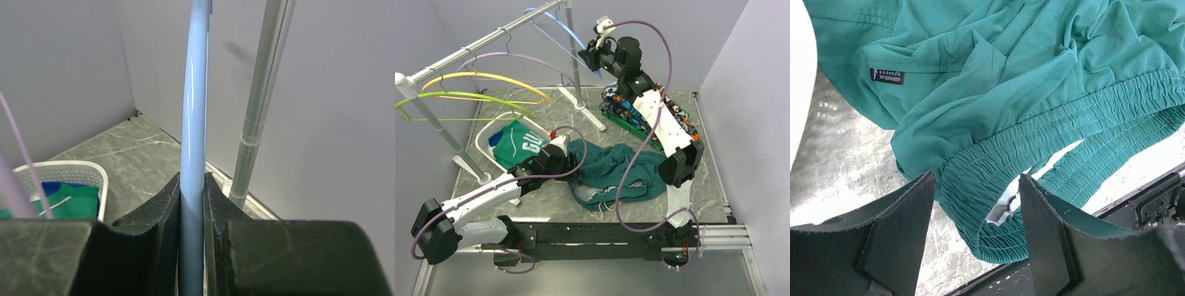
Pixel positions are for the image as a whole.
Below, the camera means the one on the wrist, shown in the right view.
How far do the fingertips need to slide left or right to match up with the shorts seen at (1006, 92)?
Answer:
Right 0.8 inches
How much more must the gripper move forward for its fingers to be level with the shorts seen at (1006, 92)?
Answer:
3.1 inches
